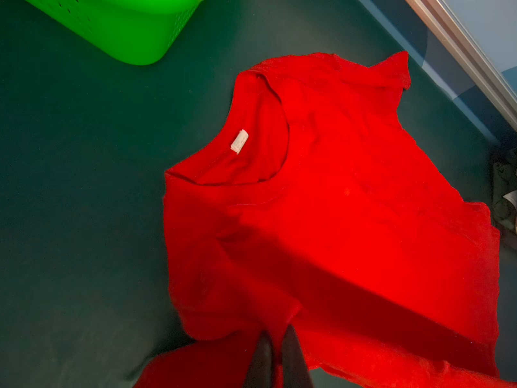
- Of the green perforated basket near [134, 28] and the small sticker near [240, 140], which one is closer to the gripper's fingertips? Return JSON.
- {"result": "small sticker"}
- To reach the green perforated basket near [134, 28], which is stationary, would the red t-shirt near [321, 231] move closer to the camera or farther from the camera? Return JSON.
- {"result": "closer"}
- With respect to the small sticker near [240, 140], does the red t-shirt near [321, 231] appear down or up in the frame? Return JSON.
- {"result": "down"}
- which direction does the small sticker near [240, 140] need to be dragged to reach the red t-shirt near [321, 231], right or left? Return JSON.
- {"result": "right"}
